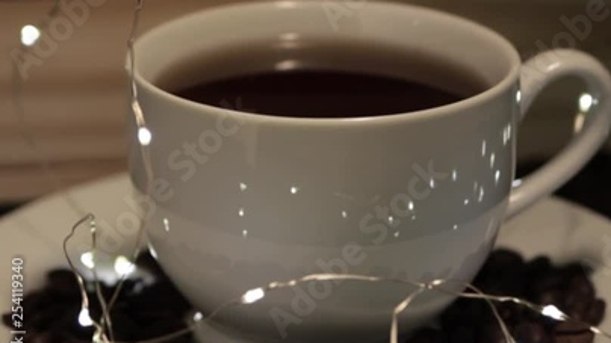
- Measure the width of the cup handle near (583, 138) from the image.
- 0.020 meters
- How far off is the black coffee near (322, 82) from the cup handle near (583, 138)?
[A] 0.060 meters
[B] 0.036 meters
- [A]
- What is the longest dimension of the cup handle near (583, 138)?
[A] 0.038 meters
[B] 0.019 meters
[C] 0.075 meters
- [A]
